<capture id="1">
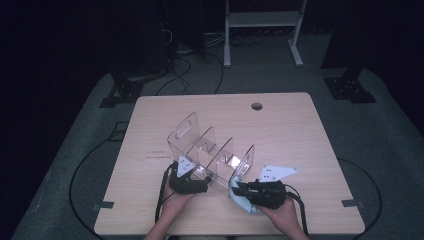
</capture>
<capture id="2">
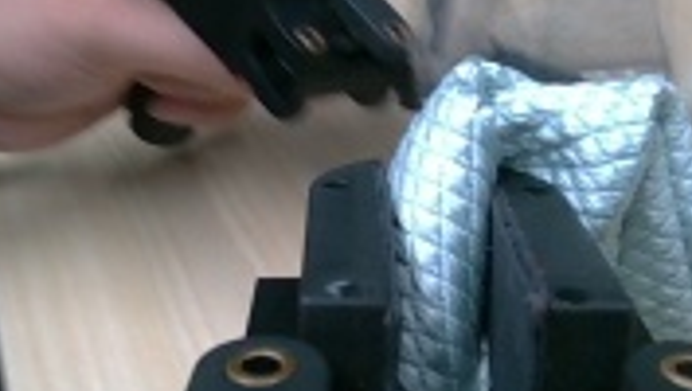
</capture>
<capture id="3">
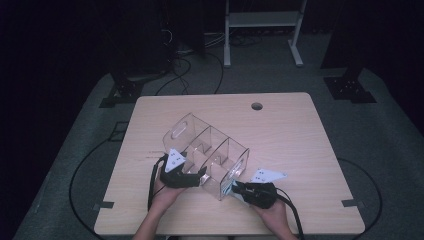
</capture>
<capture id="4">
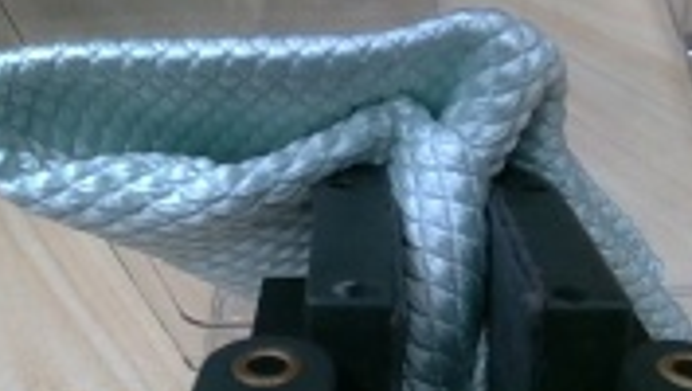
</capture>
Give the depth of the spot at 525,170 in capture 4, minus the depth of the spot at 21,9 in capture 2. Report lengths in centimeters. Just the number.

-11.2

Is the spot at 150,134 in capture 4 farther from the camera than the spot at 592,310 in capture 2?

Yes

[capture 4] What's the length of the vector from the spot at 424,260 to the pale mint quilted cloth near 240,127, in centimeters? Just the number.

3.1

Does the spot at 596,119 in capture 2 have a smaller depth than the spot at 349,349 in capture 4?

No

